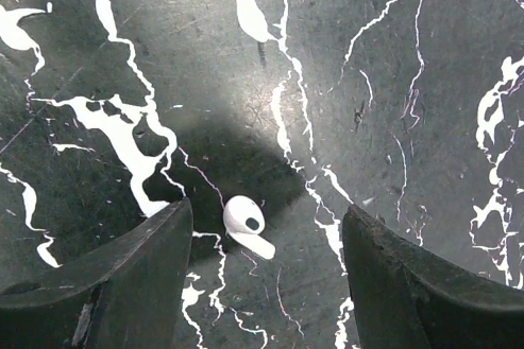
the small white stemmed earbud observed depth (cm) ... 16
